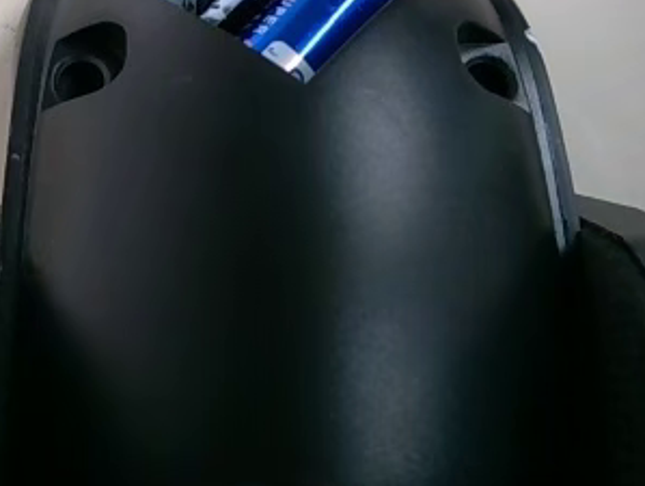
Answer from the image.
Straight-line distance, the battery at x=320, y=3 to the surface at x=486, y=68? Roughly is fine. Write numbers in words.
two centimetres

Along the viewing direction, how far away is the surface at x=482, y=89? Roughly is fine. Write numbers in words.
nine centimetres

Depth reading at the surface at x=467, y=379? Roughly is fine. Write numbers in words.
eight centimetres

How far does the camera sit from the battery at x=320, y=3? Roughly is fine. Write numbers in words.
nine centimetres

